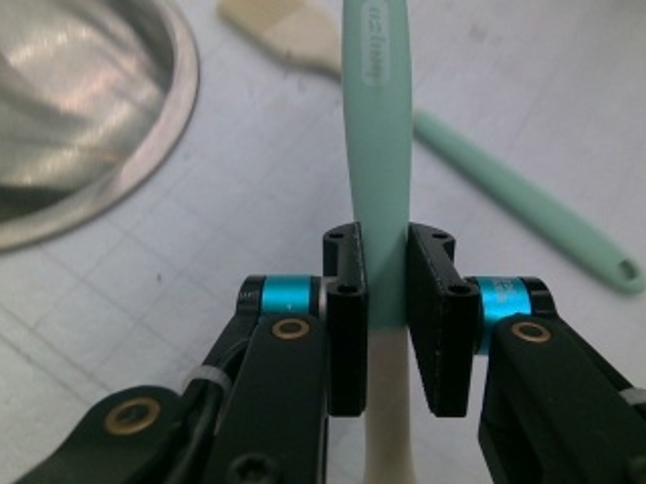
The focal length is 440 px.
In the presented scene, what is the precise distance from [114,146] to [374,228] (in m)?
0.110

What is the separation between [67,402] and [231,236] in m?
0.068

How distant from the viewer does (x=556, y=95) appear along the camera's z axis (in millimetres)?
192

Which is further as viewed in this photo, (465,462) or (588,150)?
(588,150)

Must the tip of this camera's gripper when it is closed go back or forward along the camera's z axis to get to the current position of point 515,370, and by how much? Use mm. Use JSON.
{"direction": "back", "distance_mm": 54}

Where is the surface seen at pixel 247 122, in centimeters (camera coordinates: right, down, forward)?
(-2.9, -4.7, 17.2)

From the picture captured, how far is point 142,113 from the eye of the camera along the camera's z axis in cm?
16.6

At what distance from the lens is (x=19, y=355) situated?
0.131 m

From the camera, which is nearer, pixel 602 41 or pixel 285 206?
pixel 285 206

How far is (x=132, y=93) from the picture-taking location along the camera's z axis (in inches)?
6.63

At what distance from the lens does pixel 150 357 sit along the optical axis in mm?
134

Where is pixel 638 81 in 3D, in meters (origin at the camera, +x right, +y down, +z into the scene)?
(0.151, -0.077, 0.201)

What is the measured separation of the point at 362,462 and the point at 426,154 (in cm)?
11.3

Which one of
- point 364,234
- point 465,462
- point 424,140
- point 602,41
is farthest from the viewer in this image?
point 602,41

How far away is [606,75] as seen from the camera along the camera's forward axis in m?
0.201

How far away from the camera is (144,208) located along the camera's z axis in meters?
0.153

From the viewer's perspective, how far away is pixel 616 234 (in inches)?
6.51

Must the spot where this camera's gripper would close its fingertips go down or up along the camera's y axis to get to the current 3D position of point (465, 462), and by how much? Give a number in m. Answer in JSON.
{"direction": "down", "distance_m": 0.060}

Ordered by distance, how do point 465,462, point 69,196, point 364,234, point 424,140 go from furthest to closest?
point 424,140, point 69,196, point 465,462, point 364,234

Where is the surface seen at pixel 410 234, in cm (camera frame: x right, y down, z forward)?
(2.0, -0.2, 9.9)

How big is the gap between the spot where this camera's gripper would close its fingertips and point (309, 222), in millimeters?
51

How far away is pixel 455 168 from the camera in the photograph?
17.0 centimetres

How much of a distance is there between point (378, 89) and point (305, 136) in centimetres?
7.9

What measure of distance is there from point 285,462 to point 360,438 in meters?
0.089

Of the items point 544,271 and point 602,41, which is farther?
point 602,41

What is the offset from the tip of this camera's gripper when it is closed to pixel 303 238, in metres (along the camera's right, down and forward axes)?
(-0.022, -0.007, 0.042)
